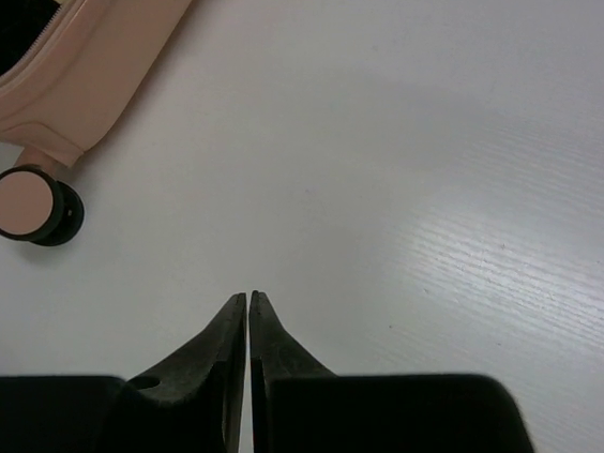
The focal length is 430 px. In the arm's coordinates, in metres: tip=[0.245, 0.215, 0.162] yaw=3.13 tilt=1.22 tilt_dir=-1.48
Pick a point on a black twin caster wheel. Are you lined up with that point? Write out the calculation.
Black twin caster wheel: pixel (31, 207)
Going straight down, the gripper lands at: (310, 343)
Offset right in the image: about -0.187 m
Offset up in the image: about 0.096 m
Image right, in the arm's axes = (cos(yaw), sin(yaw)) = (cos(3.13), sin(3.13)) = (-1.000, 0.012)
Image up, in the arm's axes = (-sin(yaw), cos(yaw)) = (-0.012, -1.000)
Move = offset right * image right + offset up * image up = -0.187 * (-1.000, 0.012) + 0.096 * (-0.012, -1.000) = (0.186, -0.098) m
Goal = tip + move = (0.245, 0.215) + (0.186, -0.098) = (0.431, 0.117) m
Distance to move = sqrt(0.186^2 + (-0.098)^2) = 0.210 m
Lined up (within 0.02 m)? 0.210 >= 0.02, so no
